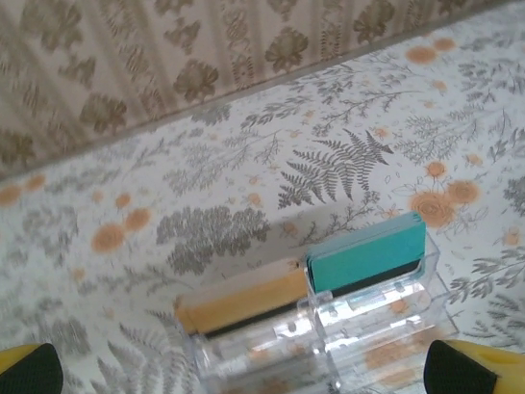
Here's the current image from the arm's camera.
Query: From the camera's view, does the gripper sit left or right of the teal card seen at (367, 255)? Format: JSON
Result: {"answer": "left"}
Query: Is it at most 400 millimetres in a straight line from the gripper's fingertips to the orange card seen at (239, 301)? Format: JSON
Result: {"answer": true}
